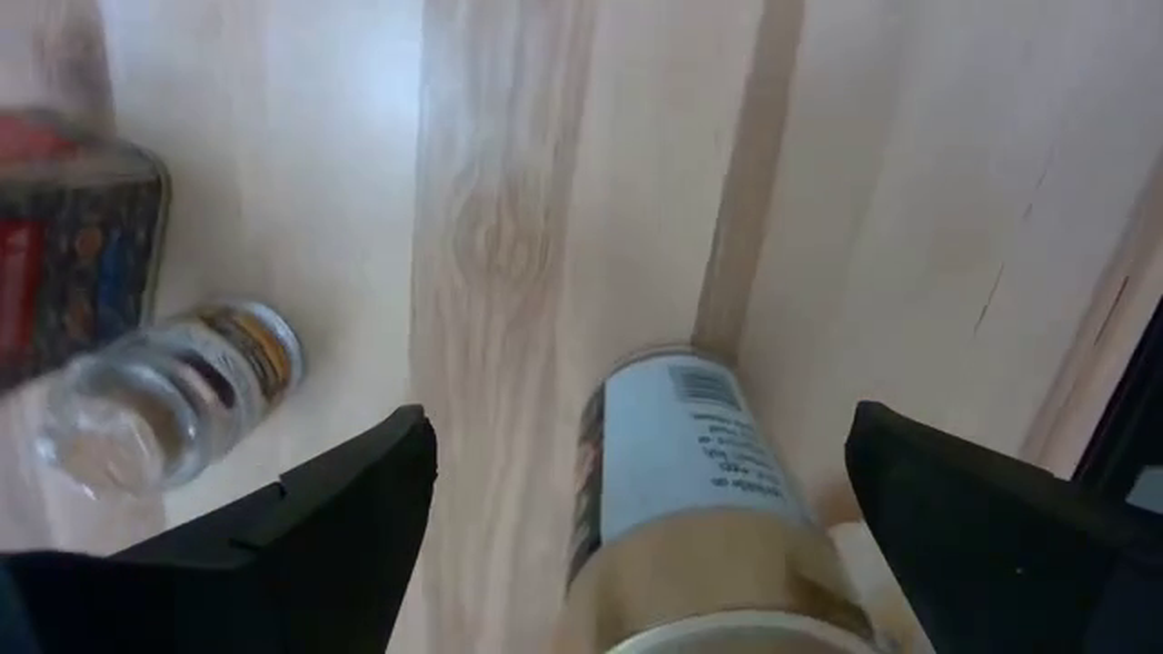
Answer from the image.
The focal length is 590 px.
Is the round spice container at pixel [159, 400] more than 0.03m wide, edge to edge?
yes
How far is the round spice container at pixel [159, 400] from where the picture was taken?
15.3cm
